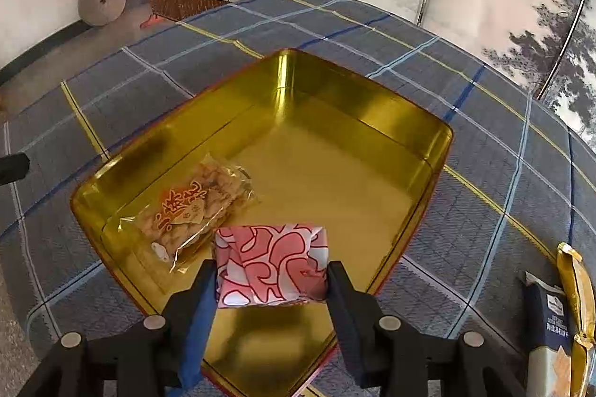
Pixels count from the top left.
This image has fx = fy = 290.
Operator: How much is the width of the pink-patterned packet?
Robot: 4.3 cm.
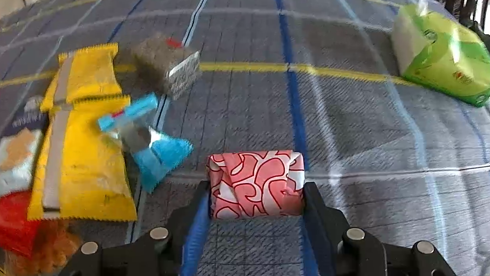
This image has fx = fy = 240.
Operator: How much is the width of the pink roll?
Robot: 3.0 cm.
